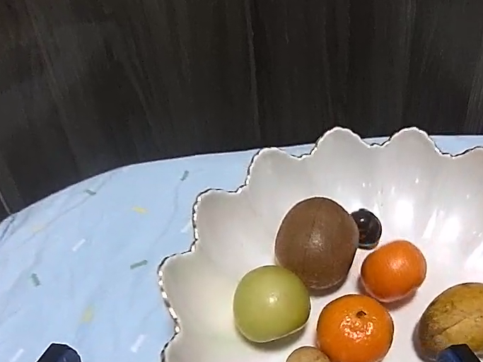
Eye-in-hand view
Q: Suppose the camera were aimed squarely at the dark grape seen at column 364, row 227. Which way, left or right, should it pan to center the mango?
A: right
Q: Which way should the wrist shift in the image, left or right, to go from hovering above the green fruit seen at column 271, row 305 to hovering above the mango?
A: right
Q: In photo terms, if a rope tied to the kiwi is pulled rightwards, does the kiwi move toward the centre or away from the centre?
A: away from the centre
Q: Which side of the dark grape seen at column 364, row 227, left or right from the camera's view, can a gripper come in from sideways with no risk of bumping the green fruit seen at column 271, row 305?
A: right
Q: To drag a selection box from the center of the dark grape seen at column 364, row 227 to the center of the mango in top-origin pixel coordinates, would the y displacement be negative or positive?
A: positive
